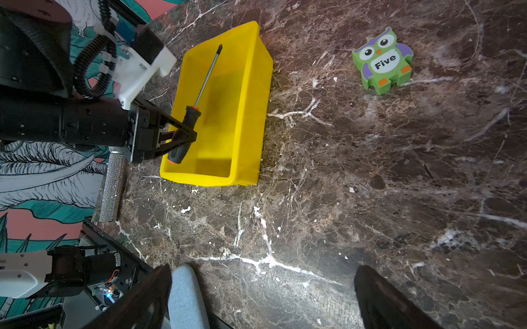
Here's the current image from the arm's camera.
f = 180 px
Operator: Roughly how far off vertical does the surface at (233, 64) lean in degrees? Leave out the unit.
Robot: 9
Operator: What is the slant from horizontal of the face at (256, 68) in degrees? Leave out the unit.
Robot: 86
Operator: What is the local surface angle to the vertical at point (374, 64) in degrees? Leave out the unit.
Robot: 89
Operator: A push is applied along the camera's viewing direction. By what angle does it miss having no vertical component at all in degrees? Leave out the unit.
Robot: 57
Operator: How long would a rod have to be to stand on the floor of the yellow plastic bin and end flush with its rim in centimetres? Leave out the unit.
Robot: 7.2
